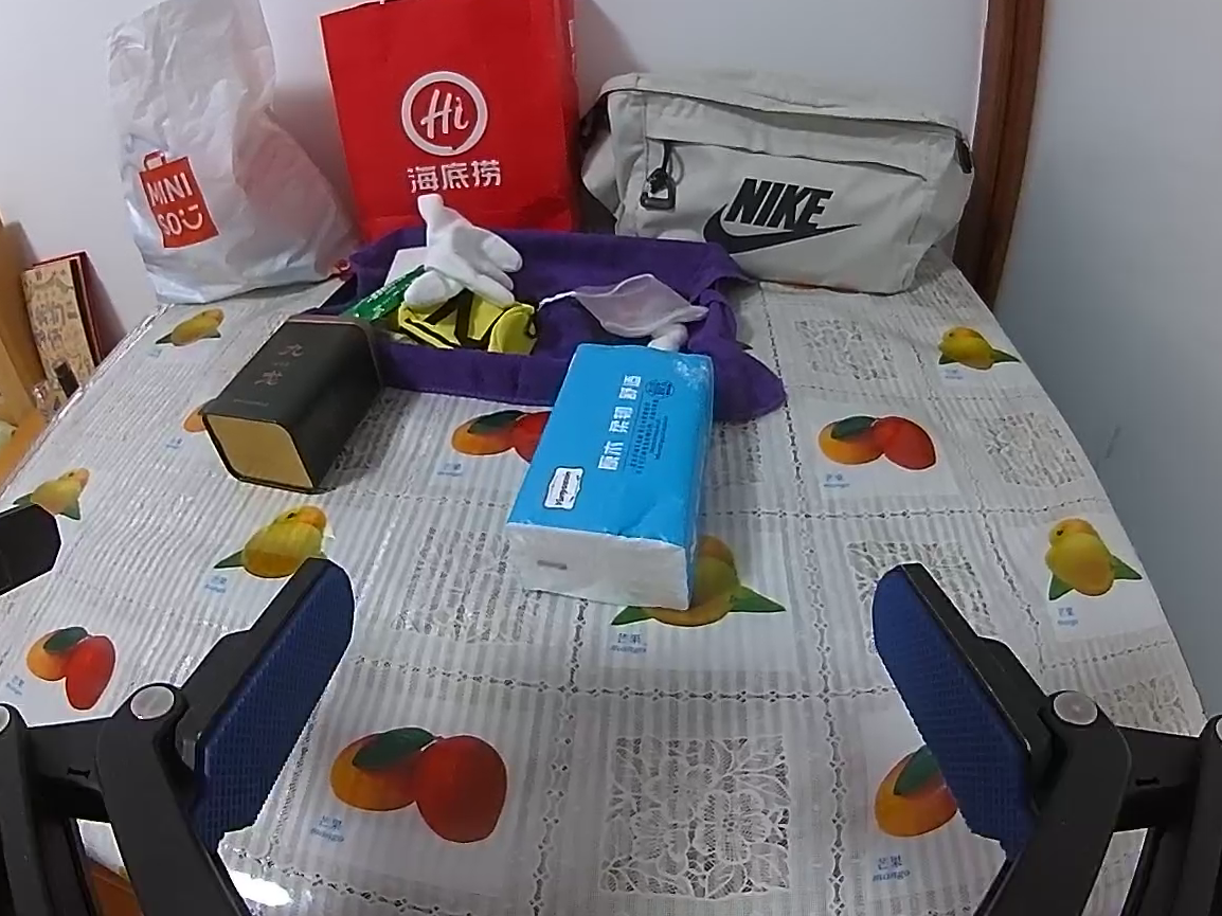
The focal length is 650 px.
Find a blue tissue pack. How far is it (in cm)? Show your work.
Pixel: (621, 473)
Edges: (536, 452), (703, 472)
Apparent span = √((703 - 536)² + (472 - 452)²) = 168 px
Physical span ≈ 8.8 cm
Depth = focal length × physical span / apparent span = 650 × 8.8 / 168 = 34.0 cm
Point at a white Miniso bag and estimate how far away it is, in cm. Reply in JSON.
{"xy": [211, 161], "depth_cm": 49.8}
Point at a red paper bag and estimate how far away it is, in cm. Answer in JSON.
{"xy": [456, 109], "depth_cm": 56.6}
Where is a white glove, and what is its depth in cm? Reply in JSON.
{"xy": [462, 253], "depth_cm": 51.3}
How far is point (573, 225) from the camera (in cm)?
64.4
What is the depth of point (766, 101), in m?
0.54
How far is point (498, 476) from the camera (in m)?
0.41
